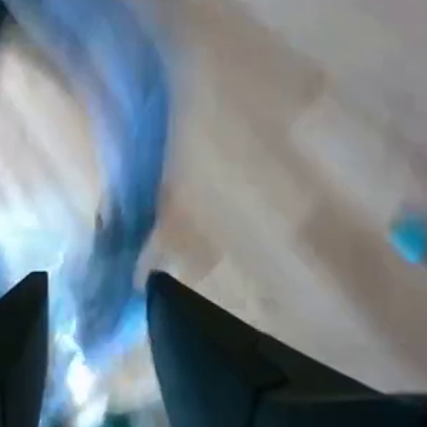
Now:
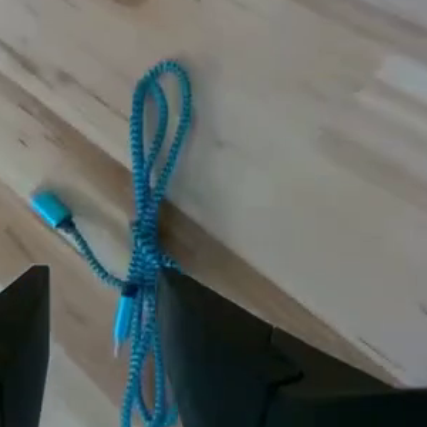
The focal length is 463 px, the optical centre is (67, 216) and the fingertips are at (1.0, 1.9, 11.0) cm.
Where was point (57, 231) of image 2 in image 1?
[415, 265]
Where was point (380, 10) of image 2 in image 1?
out of view
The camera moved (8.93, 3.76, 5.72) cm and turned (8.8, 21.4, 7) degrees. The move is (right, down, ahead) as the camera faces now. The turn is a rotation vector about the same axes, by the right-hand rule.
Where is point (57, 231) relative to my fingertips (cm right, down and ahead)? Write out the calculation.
Same point in image 1: (415, 265)
Lens distortion: small
Without the rotation = (415, 265) rotated by (-8.8, -21.4, -7) degrees = (206, 297)
Disparity in x = 206 - 57 = 149 px
Pixels from centre = 206 - 67 = 139 px
Depth = (focal length * move right - pixels from centre * move ahead) / disparity = (463 * 8.93 - 139 * 5.72) / 149 = (4134.59 - 795.08) / 149 = 3339.51 / 149 = 22.4 cm
Right of the camera = (x - centre x) * depth / focal length = (57 - 67) * 22.4 / 463 = -0.5 cm
Down from the camera = (y - centre y) * depth / focal length = (231 - 216) * 22.4 / 463 = 0.7 cm
From the fingertips = (right, down, depth) - fingertips = (-0.5, 0.7, 22.4) - (1.0, 1.9, 11.0) = (-1.5, -1.2, 11.4) cm
Between the fingers? no
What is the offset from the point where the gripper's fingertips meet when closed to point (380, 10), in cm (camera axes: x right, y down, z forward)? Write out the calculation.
Same point in image 1: out of view, so can't triangulate
Estimated depth ~ 15.8 cm
Right of the camera ~ 10.9 cm
Down from the camera ~ -7.1 cm
From the fingertips = (right, down, depth) - fingertips = (10.9, -7.1, 15.8) - (1.0, 1.9, 11.0) = (9.9, -9.0, 4.8) cm
Between the fingers? no
